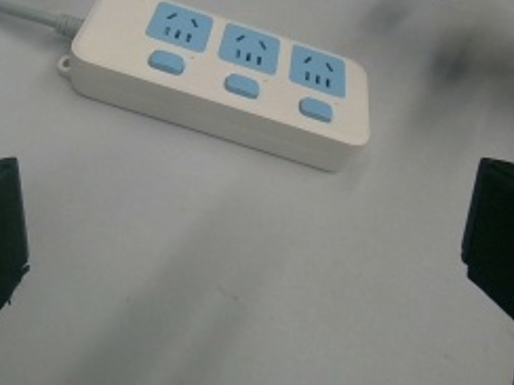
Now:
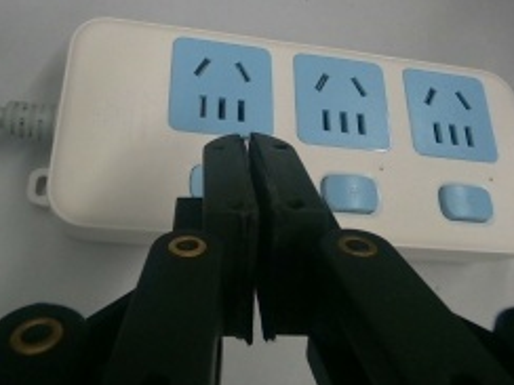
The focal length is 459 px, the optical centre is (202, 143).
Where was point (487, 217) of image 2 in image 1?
[328, 120]
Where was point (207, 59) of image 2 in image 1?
[176, 13]
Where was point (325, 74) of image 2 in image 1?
[243, 35]
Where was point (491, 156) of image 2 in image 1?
[340, 94]
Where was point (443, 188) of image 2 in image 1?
[303, 99]
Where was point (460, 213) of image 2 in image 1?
[310, 113]
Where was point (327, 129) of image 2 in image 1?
[237, 57]
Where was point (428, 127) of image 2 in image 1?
[302, 72]
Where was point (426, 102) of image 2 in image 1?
[304, 61]
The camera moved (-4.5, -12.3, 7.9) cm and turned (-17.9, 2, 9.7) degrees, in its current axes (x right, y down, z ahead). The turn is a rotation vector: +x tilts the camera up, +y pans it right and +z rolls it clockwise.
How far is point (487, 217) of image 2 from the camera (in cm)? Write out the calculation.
Same point in image 1: (328, 120)
Lens distortion: small
Without the rotation = (328, 120) rotated by (17.9, -2, -9.7) degrees = (301, -51)
Disparity in y = -51 − 217 = -268 px
Pixels from centre = -51 − 143 = -194 px
Depth = (focal length × move down − pixels from centre × move ahead) ÷ disparity = (459 × (-12.3) − (-194) × 7.9) ÷ (-268) = (-5645.7 − (-1532.6)) ÷ (-268) = -4113.1 ÷ (-268) = 15.3 cm
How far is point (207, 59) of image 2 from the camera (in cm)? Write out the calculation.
Same point in image 1: (176, 13)
Lens distortion: small
Without the rotation = (176, 13) rotated by (17.9, -2, -9.7) degrees = (116, -154)
Disparity in y = -154 − 59 = -213 px
Pixels from centre = -154 − 143 = -297 px
Depth = (focal length × move down − pixels from centre × move ahead) ÷ disparity = (459 × (-12.3) − (-297) × 7.9) ÷ (-213) = (-5645.7 − (-2346.3)) ÷ (-213) = -3299.4 ÷ (-213) = 15.5 cm
